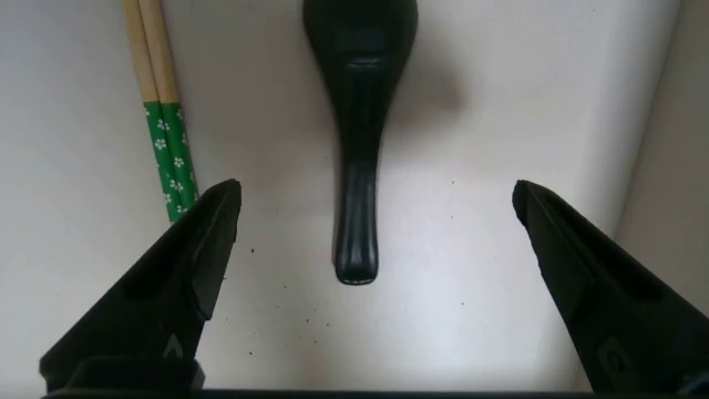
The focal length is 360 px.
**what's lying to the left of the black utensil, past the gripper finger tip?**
a pair of chopsticks with green floral ends

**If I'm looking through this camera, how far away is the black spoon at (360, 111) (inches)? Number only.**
6.9

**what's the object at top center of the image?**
a black spoon

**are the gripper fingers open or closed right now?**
The gripper fingers are open, with a wide gap between them.

